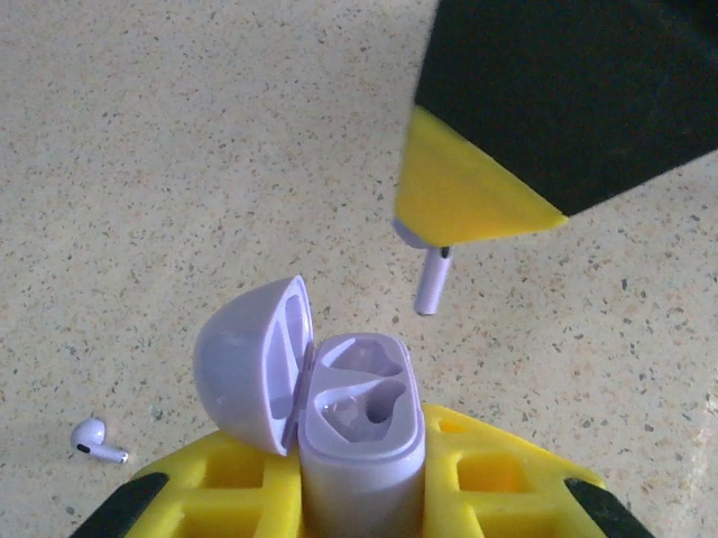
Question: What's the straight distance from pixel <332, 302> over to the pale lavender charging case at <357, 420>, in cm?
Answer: 15.9 centimetres

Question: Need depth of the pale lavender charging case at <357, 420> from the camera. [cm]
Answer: 7.6 centimetres

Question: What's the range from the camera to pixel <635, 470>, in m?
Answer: 0.182 metres

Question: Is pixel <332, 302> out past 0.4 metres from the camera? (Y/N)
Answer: N

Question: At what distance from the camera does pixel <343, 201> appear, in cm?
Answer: 25.2 centimetres

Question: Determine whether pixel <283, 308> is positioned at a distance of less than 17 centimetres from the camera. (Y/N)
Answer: Y

